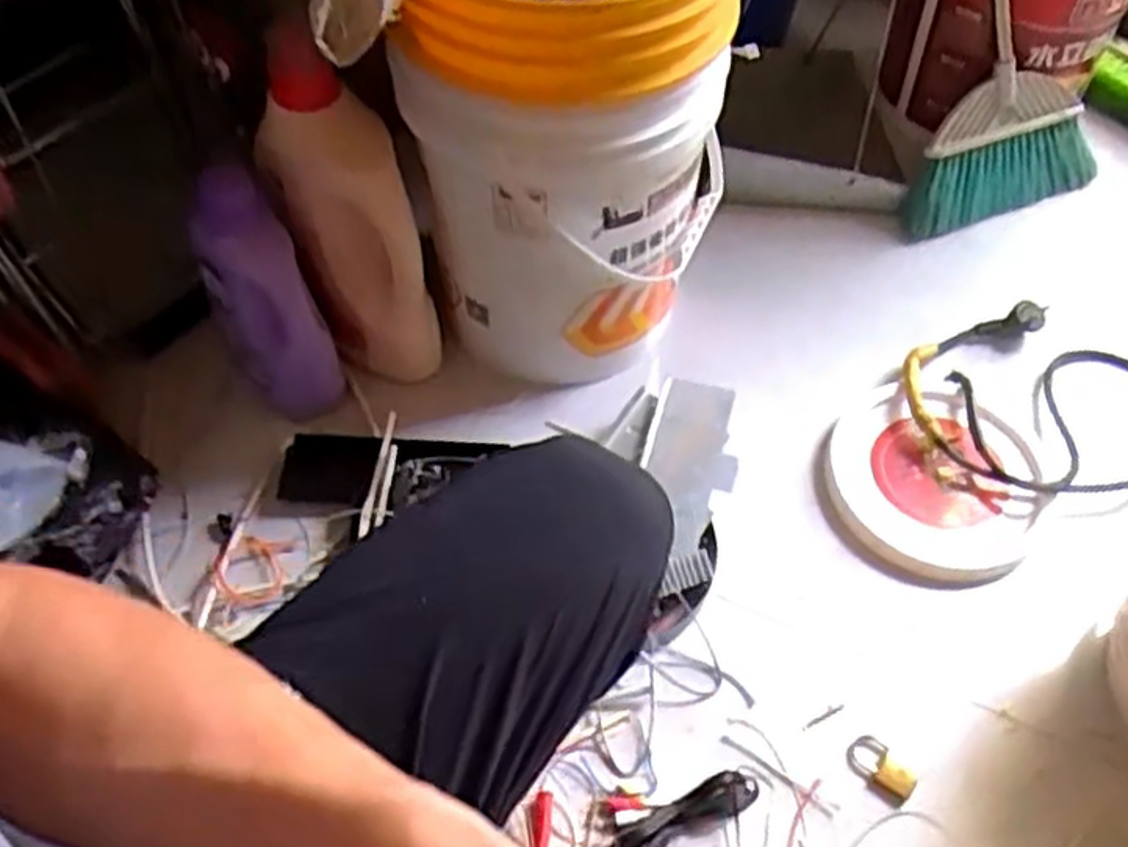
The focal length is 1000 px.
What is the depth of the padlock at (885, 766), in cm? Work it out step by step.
Edge pixels: (851, 743), (910, 797)
Actual size ≈ 6.9 cm
Size in pixels = √((910 − 851)² + (797 − 743)²) = 80 px
Distance = focal length × actual size ÷ size in pixels = 1000 × 6.9 ÷ 80 = 86.2 cm
